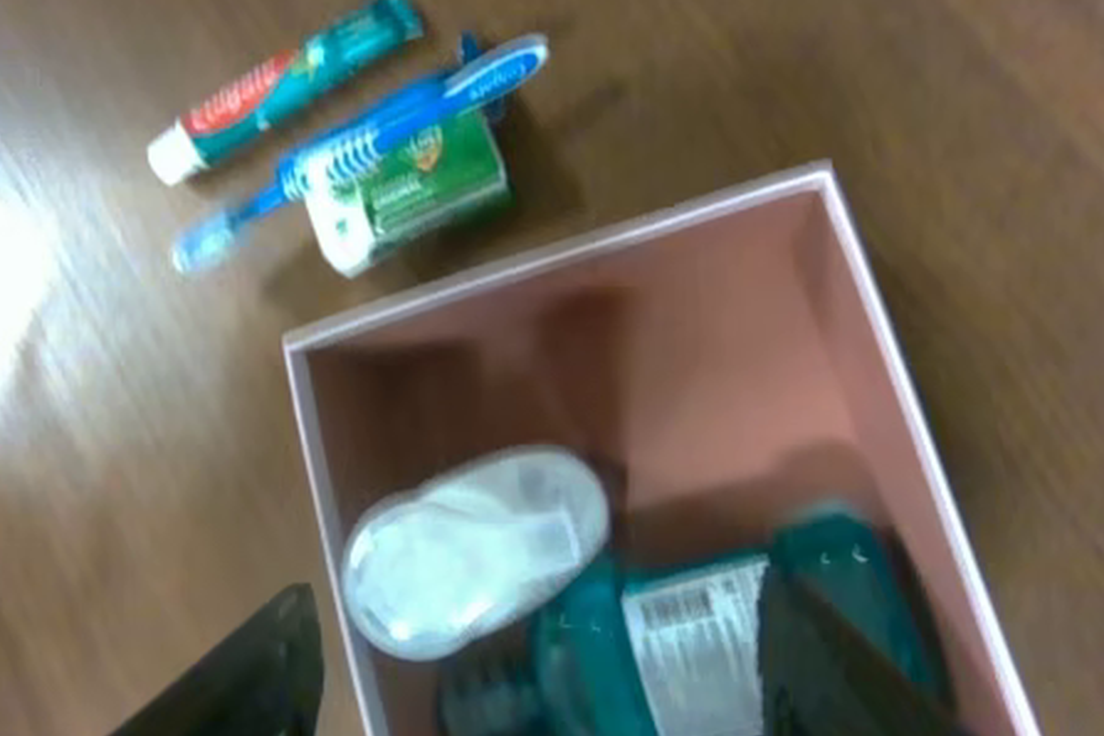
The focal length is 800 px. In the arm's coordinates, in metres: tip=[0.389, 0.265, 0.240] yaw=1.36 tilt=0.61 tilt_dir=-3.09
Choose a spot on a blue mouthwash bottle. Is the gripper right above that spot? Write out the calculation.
Blue mouthwash bottle: at (633, 685)
Spot straight below the gripper: (599, 527)
Offset right in the picture ≈ 0.008 m
Offset up in the picture ≈ -0.061 m
Picture right, in the arm's axes = (cos(yaw), sin(yaw)) = (cos(1.36), sin(1.36)) = (0.209, 0.978)
Picture up, in the arm's axes = (-sin(yaw), cos(yaw)) = (-0.978, 0.209)
Move = offset right × picture right + offset up × picture up = 0.008 × (0.209, 0.978) + (-0.061) × (-0.978, 0.209) = (0.061, -0.005) m
Target = tip + move = (0.389, 0.265) + (0.061, -0.005) = (0.450, 0.260) m
Length of the move = √(0.061² + (-0.005)²) = 0.061 m
Lined up (within 0.02 m)? 0.061 ≥ 0.02, so no
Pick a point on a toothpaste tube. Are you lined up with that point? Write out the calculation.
Toothpaste tube: at (305, 72)
Spot straight below the gripper: (599, 527)
Offset right in the picture ≈ -0.143 m
Offset up in the picture ≈ 0.201 m
Picture right, in the arm's axes = (cos(yaw), sin(yaw)) = (cos(1.36), sin(1.36)) = (0.209, 0.978)
Picture up, in the arm's axes = (-sin(yaw), cos(yaw)) = (-0.978, 0.209)
Move = offset right × picture right + offset up × picture up = -0.143 × (0.209, 0.978) + 0.201 × (-0.978, 0.209) = (-0.226, -0.098) m
Target = tip + move = (0.389, 0.265) + (-0.226, -0.098) = (0.163, 0.167) m
Length of the move = √((-0.226)² + (-0.098)²) = 0.246 m
Lined up (within 0.02 m)? 0.246 ≥ 0.02, so no
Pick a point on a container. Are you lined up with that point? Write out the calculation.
Container: at (673, 347)
Spot straight below the gripper: (599, 527)
Offset right in the picture ≈ 0.025 m
Offset up in the picture ≈ 0.069 m
Picture right, in the arm's axes = (cos(yaw), sin(yaw)) = (cos(1.36), sin(1.36)) = (0.209, 0.978)
Picture up, in the arm's axes = (-sin(yaw), cos(yaw)) = (-0.978, 0.209)
Move = offset right × picture right + offset up × picture up = 0.025 × (0.209, 0.978) + 0.069 × (-0.978, 0.209) = (-0.062, 0.039) m
Target = tip + move = (0.389, 0.265) + (-0.062, 0.039) = (0.327, 0.304) m
Length of the move = √((-0.062)² + 0.039²) = 0.073 m
Lined up (within 0.02 m)? 0.073 ≥ 0.02, so no
